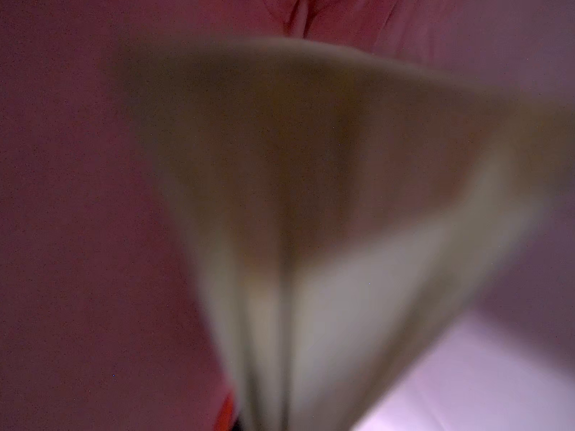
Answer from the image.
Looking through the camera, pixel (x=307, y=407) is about 8.3 cm away.
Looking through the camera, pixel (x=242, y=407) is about 6.9 cm away.
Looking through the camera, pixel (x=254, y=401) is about 7.1 cm away.
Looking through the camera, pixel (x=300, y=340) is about 9.8 cm away.
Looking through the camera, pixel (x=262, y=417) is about 6.9 cm away.
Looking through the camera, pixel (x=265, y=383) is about 7.4 cm away.
